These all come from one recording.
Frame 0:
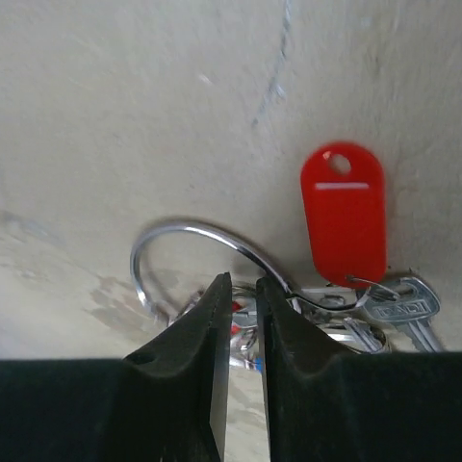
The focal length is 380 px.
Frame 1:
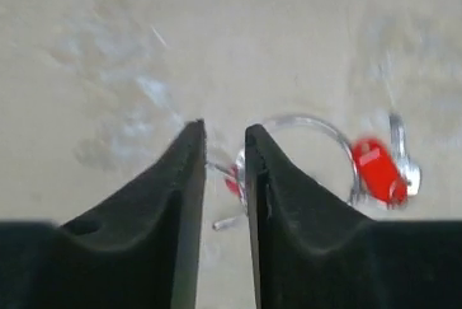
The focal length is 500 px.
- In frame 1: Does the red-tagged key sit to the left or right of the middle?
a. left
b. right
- b
